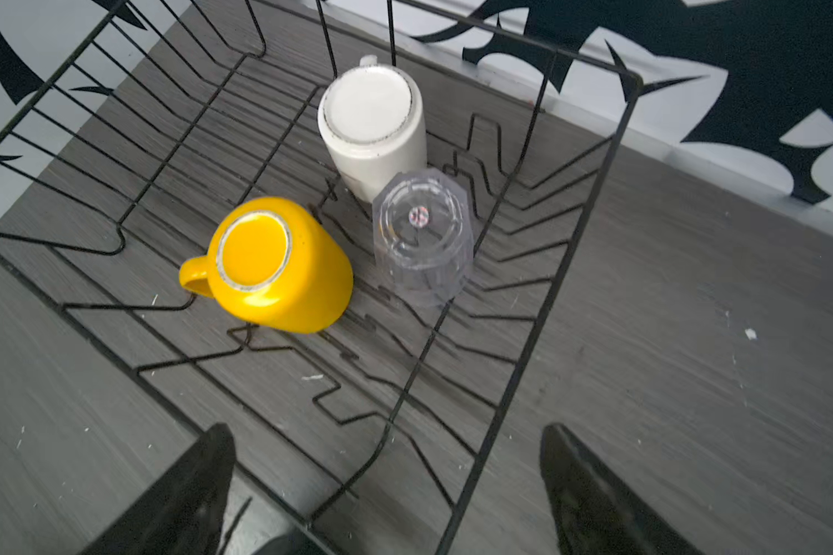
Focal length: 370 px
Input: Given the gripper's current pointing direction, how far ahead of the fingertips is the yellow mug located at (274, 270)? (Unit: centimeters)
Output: Roughly 13.0 centimeters.
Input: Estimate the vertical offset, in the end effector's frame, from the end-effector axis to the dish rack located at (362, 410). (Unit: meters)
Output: It's 0.179 meters down in the gripper's frame.
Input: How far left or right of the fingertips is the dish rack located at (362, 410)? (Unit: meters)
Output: It's 0.027 meters to the left.
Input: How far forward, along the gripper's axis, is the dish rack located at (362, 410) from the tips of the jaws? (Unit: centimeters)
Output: Estimated 15.2 centimeters.
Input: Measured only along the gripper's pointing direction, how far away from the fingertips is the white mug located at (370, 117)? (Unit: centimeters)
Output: Approximately 21.6 centimeters.
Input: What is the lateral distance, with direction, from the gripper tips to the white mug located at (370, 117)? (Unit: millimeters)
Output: That's 19 millimeters to the left.
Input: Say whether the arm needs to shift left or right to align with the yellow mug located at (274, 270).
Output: Left, that's it.
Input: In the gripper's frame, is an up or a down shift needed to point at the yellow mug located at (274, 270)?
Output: Move the gripper down.
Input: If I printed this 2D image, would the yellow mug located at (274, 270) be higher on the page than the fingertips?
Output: Yes.
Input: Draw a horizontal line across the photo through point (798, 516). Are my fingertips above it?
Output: Yes.
